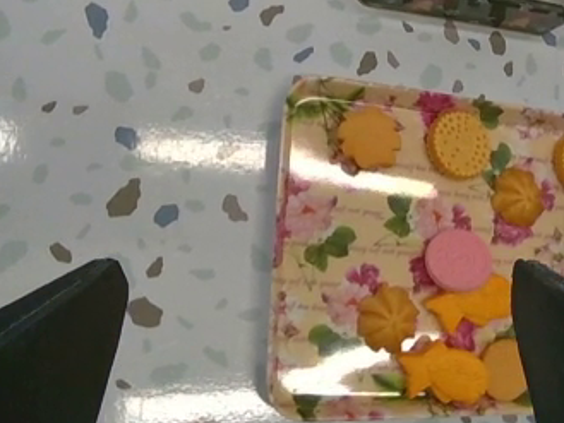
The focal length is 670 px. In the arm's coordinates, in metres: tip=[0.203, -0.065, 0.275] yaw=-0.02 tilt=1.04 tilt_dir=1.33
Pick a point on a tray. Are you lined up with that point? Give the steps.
Tray: at (354, 232)
Where the gripper would land if lowered straight down: (171, 266)
Offset right in the image ~ 0.114 m
Offset up in the image ~ 0.022 m
Image right, in the arm's axes = (cos(yaw), sin(yaw)) = (cos(-0.02), sin(-0.02)) = (1.000, -0.020)
Image up, in the arm's axes = (-sin(yaw), cos(yaw)) = (0.020, 1.000)
Move = offset right * image right + offset up * image up = 0.114 * (1.000, -0.020) + 0.022 * (0.020, 1.000) = (0.114, 0.020) m
New position = tip + move = (0.203, -0.065) + (0.114, 0.020) = (0.317, -0.045) m
Distance to move = sqrt(0.114**2 + 0.020**2) = 0.116 m
Lined up (within 0.02 m)? 0.116 >= 0.02, so no
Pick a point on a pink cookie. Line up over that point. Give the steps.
Pink cookie: at (456, 256)
Where the gripper would land if lowered straight down: (171, 266)
Offset right in the image ~ 0.181 m
Offset up in the image ~ 0.008 m
Image right, in the arm's axes = (cos(yaw), sin(yaw)) = (cos(-0.02), sin(-0.02)) = (1.000, -0.020)
Image up, in the arm's axes = (-sin(yaw), cos(yaw)) = (0.020, 1.000)
Move = offset right * image right + offset up * image up = 0.181 * (1.000, -0.020) + 0.008 * (0.020, 1.000) = (0.181, 0.004) m
New position = tip + move = (0.203, -0.065) + (0.181, 0.004) = (0.384, -0.061) m
Distance to move = sqrt(0.181**2 + 0.004**2) = 0.181 m
Lined up before the move (within 0.02 m)? 0.181 >= 0.02, so no
